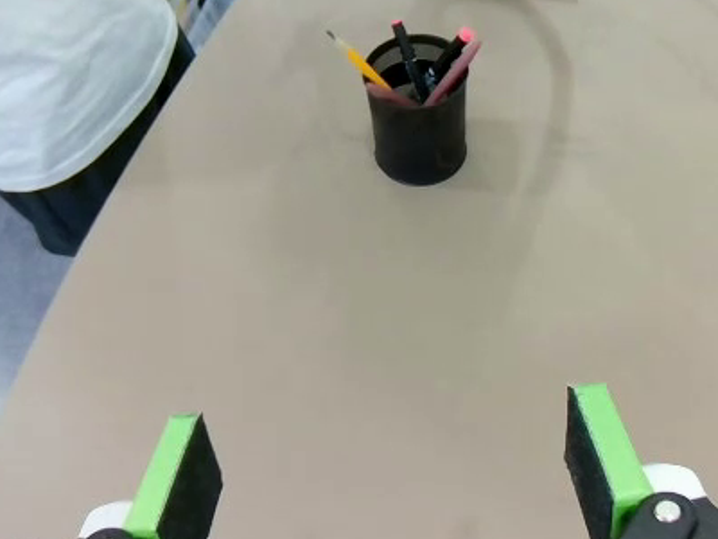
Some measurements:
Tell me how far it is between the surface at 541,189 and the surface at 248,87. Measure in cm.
30.8 cm.
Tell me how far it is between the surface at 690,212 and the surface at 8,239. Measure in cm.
184.7 cm.
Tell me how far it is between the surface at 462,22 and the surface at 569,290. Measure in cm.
32.3 cm.
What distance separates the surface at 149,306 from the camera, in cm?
53.0 cm.
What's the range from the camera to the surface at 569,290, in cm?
49.3 cm.
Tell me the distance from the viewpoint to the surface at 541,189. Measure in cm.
54.1 cm.
